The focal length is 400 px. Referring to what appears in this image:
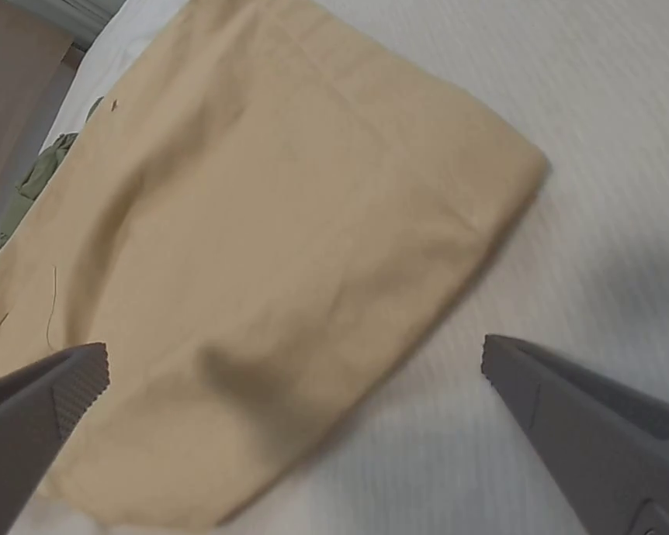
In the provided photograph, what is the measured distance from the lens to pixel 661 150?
7.1 cm

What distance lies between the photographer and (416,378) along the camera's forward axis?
0.100m

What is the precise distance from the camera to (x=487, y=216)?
3.74 inches

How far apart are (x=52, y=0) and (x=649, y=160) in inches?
64.39

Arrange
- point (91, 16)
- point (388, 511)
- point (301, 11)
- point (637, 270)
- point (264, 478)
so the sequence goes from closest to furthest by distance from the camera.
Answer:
1. point (637, 270)
2. point (388, 511)
3. point (264, 478)
4. point (301, 11)
5. point (91, 16)

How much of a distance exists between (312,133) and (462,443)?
10.0 centimetres

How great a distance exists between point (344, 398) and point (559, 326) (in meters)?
0.056

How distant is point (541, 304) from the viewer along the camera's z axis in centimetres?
8.5

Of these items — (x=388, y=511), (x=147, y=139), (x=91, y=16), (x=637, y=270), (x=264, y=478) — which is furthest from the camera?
(x=91, y=16)

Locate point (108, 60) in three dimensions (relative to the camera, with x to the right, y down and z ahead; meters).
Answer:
(-0.488, -0.422, 0.698)

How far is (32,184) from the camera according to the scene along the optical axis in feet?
1.523

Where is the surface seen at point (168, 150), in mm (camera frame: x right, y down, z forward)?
(-84, -56, 186)

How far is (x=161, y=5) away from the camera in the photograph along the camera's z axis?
0.494 metres

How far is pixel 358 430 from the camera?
0.103m

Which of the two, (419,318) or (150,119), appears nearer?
(419,318)

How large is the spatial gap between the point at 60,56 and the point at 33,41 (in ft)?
0.368

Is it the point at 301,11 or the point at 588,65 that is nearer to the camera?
the point at 588,65

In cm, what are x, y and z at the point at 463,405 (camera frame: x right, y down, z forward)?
(2.9, 3.1, 9.1)

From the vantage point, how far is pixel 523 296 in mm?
88

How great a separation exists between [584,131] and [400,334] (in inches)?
2.61

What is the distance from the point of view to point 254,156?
0.476 feet

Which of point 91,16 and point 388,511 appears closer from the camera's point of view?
point 388,511

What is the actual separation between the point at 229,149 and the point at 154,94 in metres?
0.097
